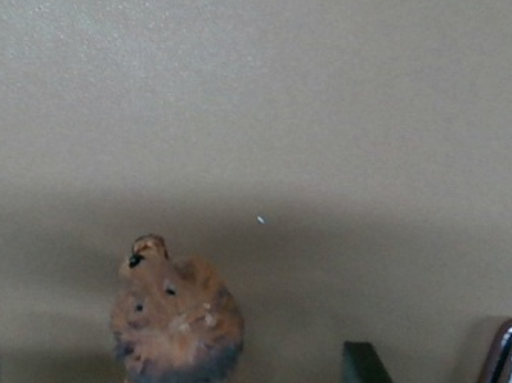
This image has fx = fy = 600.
wrist camera: gripper needs up or down to point at the tiny brown-orange lion statue?

up

Could you estimate how far the tiny brown-orange lion statue is from the camera? A rough figure will do.

about 14 cm

